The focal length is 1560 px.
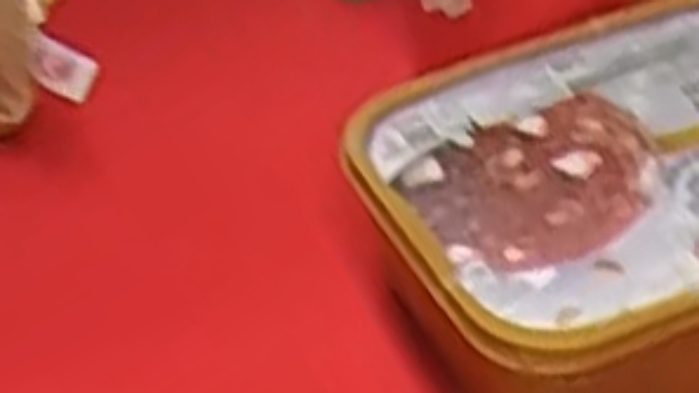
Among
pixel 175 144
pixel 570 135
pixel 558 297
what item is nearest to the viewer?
pixel 558 297

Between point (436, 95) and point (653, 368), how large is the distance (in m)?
0.143

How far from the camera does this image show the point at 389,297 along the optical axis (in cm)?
60.9

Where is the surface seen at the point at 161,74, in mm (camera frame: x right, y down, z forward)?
(-82, -53, 694)

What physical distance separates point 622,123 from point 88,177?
0.229 m

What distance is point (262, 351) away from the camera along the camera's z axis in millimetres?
603

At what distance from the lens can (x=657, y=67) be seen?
623mm

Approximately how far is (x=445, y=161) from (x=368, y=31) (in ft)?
0.464

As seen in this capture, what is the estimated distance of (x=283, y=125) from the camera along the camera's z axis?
26.29 inches

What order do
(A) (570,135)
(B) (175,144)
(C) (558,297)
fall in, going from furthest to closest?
(B) (175,144), (A) (570,135), (C) (558,297)

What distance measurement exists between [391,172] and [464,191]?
29mm

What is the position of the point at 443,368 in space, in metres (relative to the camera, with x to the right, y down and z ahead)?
(0.036, 0.065, 0.591)

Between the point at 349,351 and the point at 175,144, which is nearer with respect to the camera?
the point at 349,351

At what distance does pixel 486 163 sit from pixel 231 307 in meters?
0.115

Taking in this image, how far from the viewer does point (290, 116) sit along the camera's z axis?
0.669 meters

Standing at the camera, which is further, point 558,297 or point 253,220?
point 253,220

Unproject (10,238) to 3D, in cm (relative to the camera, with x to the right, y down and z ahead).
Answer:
(-14.0, 1.8, 66.4)

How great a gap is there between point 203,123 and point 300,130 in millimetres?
42

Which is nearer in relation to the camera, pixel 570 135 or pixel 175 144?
pixel 570 135

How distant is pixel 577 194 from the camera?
56.4 cm

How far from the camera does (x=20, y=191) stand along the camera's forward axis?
27.38 inches

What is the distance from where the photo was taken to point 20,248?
0.657 meters

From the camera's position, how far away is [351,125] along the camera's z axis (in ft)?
1.996
